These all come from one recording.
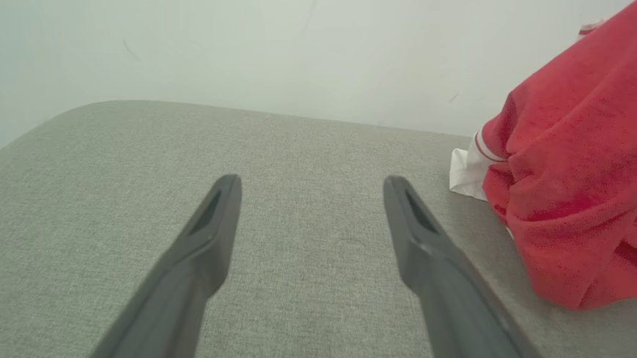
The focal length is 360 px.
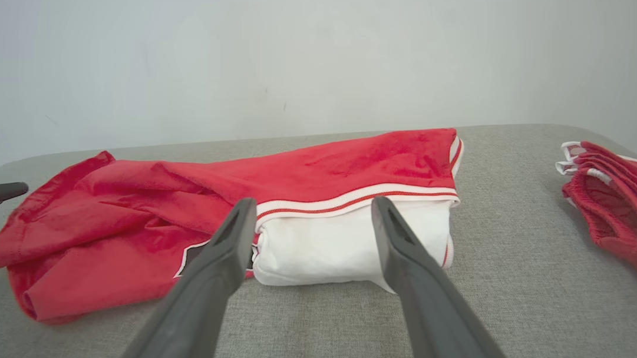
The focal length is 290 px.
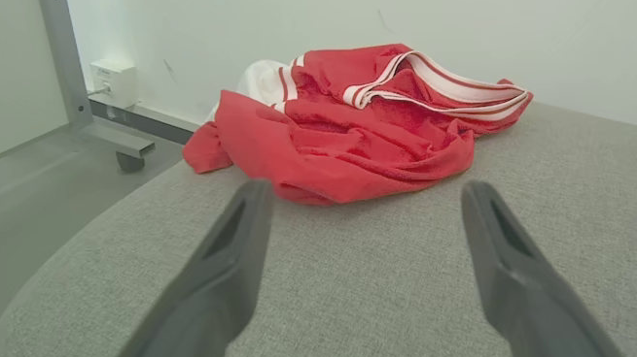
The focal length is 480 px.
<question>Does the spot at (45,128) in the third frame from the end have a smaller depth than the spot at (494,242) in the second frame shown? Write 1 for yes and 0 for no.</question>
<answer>0</answer>
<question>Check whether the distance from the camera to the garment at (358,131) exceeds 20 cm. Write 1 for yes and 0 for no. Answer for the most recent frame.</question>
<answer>1</answer>
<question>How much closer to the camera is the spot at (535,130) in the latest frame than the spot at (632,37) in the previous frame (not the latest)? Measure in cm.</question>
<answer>7.0</answer>
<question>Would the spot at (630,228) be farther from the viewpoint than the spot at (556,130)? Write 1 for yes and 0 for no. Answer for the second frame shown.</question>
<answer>0</answer>
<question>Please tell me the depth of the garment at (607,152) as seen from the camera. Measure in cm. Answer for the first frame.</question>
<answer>19.7</answer>
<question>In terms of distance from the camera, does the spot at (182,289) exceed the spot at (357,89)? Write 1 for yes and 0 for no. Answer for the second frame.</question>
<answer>0</answer>
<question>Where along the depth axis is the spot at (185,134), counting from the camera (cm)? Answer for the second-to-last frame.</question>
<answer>67.7</answer>
